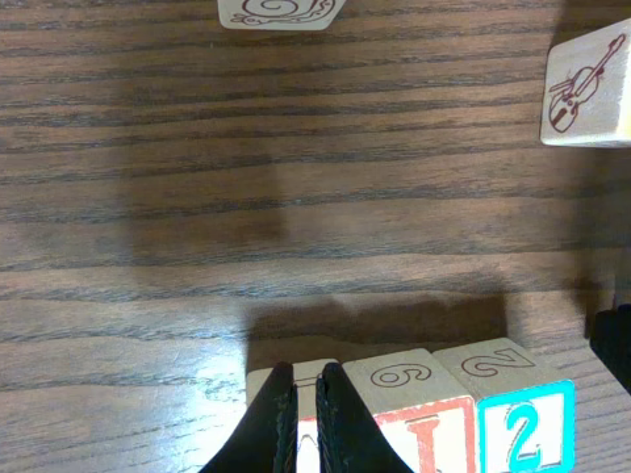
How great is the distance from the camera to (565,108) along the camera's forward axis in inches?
4.97

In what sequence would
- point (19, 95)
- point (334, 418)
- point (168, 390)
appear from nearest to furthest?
point (334, 418) → point (19, 95) → point (168, 390)

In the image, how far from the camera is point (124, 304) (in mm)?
122

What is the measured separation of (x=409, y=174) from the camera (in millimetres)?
132

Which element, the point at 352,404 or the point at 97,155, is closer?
the point at 352,404

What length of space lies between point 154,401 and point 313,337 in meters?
0.052

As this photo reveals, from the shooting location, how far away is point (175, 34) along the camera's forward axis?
113mm

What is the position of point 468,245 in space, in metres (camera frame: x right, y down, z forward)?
(0.049, 0.003, 0.139)

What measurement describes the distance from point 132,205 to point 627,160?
16.0 centimetres

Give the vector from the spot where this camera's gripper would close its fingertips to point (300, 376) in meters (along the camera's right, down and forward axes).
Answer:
(-0.001, 0.008, 0.033)

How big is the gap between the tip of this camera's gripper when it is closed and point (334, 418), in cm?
2.6

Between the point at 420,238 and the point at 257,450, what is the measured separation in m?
0.091

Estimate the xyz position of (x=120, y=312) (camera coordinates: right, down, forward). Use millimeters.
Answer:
(-57, 22, 122)

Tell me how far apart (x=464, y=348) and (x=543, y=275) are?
3.7 centimetres

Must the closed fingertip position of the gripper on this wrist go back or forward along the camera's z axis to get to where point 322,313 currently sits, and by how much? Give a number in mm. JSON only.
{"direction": "forward", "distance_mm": 38}

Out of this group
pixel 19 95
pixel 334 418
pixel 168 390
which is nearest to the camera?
pixel 334 418

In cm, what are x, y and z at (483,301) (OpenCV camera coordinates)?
(5.6, 2.2, 14.4)

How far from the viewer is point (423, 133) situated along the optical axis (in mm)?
131

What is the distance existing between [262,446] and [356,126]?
0.302 ft

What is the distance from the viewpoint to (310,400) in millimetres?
115

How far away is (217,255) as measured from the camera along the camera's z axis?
0.125 m

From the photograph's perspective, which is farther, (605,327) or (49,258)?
(605,327)

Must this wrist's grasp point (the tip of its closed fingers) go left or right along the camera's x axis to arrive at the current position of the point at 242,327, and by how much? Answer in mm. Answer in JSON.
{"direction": "left", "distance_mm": 19}

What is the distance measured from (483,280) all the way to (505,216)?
2.2cm

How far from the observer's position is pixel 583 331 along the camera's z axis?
153 mm

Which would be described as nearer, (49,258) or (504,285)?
(49,258)

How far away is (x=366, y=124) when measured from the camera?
127 mm
